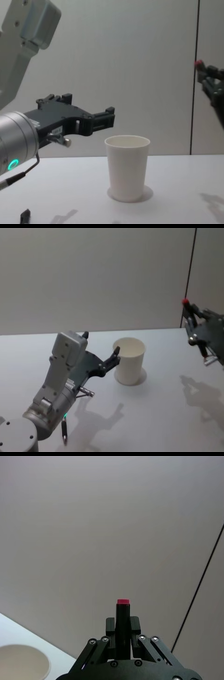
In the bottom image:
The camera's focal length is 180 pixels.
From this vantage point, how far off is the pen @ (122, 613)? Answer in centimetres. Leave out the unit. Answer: 15.3
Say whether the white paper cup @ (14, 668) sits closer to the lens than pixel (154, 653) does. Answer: No.
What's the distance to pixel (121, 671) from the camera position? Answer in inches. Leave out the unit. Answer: 4.0
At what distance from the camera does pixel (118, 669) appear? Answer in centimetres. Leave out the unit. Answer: 10.3
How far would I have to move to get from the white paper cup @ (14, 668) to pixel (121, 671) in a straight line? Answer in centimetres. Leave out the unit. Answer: 27.1
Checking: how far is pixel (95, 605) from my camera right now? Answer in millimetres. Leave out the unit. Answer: 492
